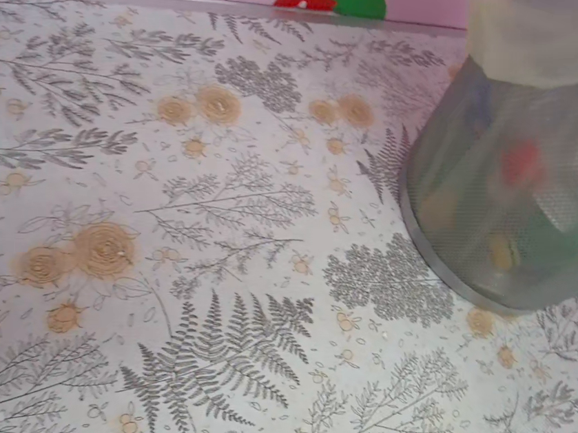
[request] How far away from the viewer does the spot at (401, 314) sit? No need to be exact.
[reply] About 0.40 m from the camera.
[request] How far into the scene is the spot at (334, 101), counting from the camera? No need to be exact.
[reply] Somewhere near 0.51 m.
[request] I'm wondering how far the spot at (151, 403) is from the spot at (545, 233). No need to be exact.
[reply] It comes to 0.31 m.
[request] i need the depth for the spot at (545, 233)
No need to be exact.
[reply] Roughly 0.34 m from the viewpoint.
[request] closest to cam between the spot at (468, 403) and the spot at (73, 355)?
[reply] Should be the spot at (73, 355).
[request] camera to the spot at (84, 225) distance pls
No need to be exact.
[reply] Somewhere near 0.36 m.
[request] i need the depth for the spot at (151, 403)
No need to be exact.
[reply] Roughly 0.30 m from the viewpoint.
